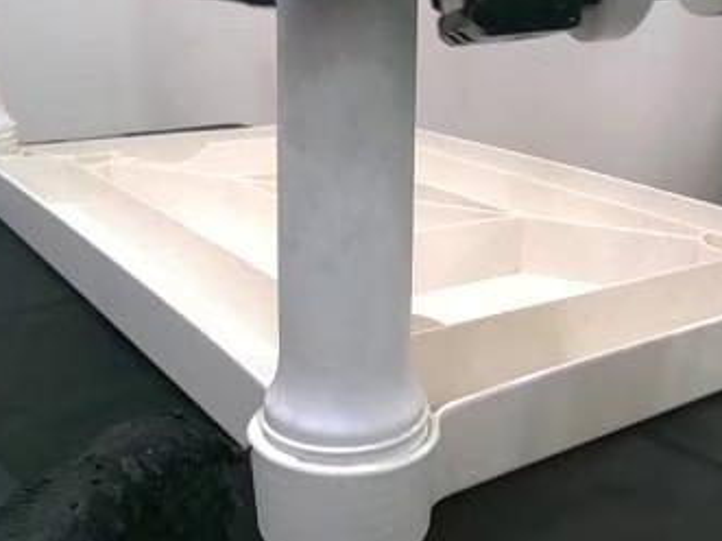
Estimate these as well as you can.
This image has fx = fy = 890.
Report the depth value at point (286, 354). Answer in inches. Roughly is fine. Return JSON.
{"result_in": 8}
i need the depth for point (75, 260)
Answer in inches. Roughly is fine. Return JSON.
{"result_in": 16}
What's the range from the camera to point (627, 223), in inches? Roughly is fine. Return JSON.
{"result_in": 18}
Which has more distance from the camera: point (138, 347) or point (640, 9)? Return JSON.
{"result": "point (138, 347)"}
Could you estimate how far point (68, 518) is from the camera, in inches? Roughly is fine. Return JSON.
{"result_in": 3}
Estimate, in the real 3D scene, the distance from point (627, 223) to point (138, 347). Answer in inches. Roughly is fine. Return JSON.
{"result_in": 10}
How far is point (68, 282) from where the picture was taken, in inches? Roughly is fine. Return JSON.
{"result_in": 17}
